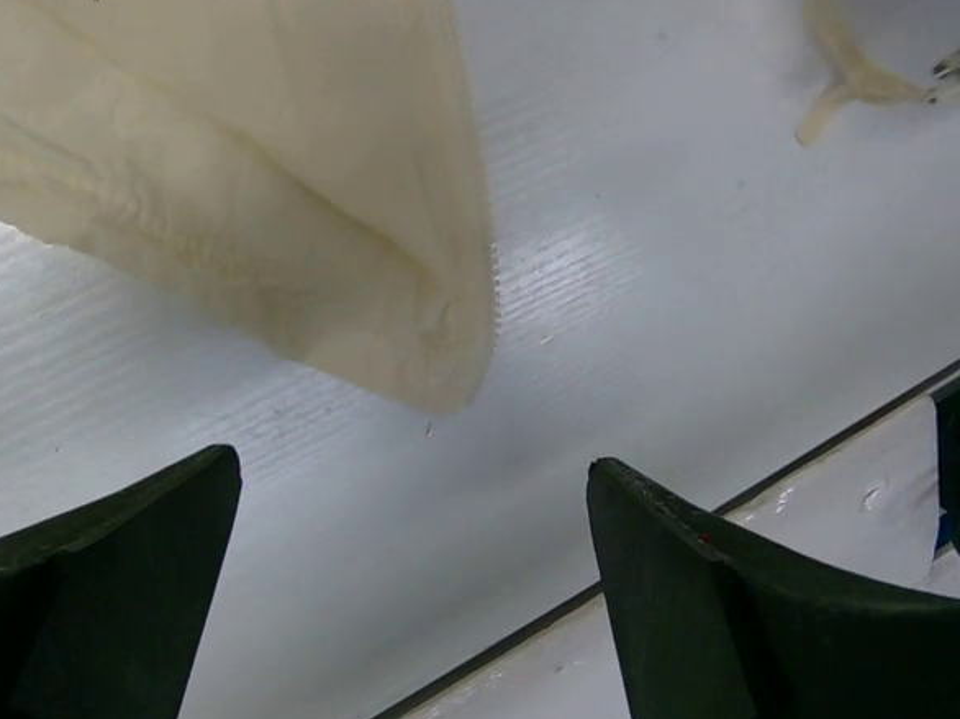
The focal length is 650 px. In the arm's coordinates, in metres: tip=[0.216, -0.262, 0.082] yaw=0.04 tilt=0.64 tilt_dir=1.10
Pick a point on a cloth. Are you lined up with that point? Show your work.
Cloth: pixel (262, 153)
Where the gripper would land if it went straight down: (346, 377)
Offset right in the image ≈ -0.022 m
Offset up in the image ≈ 0.069 m
Image right, in the arm's axes = (cos(yaw), sin(yaw)) = (cos(0.04), sin(0.04)) = (0.999, 0.040)
Image up, in the arm's axes = (-sin(yaw), cos(yaw)) = (-0.040, 0.999)
Move = offset right × image right + offset up × image up = -0.022 × (0.999, 0.040) + 0.069 × (-0.040, 0.999) = (-0.025, 0.068) m
Target = tip + move = (0.216, -0.262) + (-0.025, 0.068) = (0.191, -0.194) m
Length of the move = √((-0.025)² + 0.068²) = 0.072 m
Lined up (within 0.02 m)? 0.072 ≥ 0.02, so no
